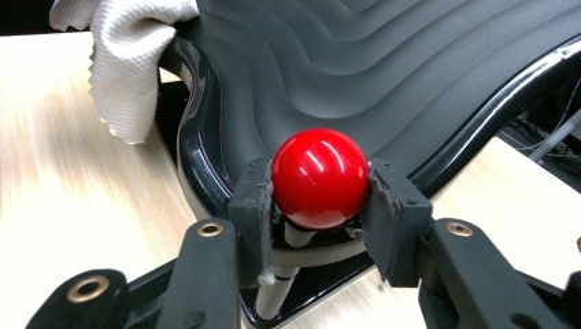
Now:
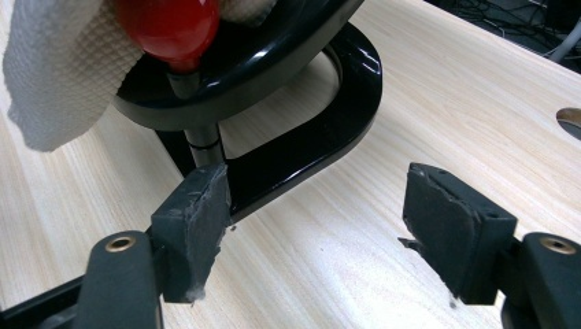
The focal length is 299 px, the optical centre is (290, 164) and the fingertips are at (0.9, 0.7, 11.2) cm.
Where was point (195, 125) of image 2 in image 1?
[288, 265]
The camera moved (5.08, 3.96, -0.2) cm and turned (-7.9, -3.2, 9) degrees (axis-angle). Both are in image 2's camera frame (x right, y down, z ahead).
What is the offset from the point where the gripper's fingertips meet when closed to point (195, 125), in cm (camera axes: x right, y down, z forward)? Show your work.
Match in image 1: (288, 265)
Lens distortion: small
With the camera's turn undone = (288, 265) rotated by (7.9, 3.2, -9) degrees = (317, 219)
Parallax in x = 317 - 195 = 122 px
Pixels from centre = 317 - 290 = 27 px
Depth = (focal length · move right - pixels from centre · move ahead) / parallax = (299 · 5.08 - 27 · (-0.2)) / 122 = (1518.92 - (-5.4)) / 122 = 1524.32 / 122 = 12.5 cm
Right of the camera = (x - centre x) · depth / focal length = (195 - 290) · 12.5 / 299 = -4.0 cm
Down from the camera = (y - centre y) · depth / focal length = (125 - 164) · 12.5 / 299 = -1.6 cm
Offset = (right, down, depth) - fingertips = (-4.0, -1.6, 12.5) - (0.9, 0.7, 11.2) = (-4.9, -2.3, 1.3) cm
If I closed now, would that point be between the fingertips? no
